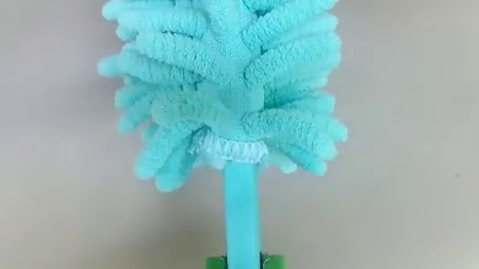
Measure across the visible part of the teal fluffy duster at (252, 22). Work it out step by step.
Physical size ≈ 6.7 cm
Edge pixels: (118, 32), (335, 17)
Size in pixels = √((335 − 118)² + (32 − 17)²) = 218 px
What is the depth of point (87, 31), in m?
0.205
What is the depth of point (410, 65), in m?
0.234
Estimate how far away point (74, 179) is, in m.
0.213
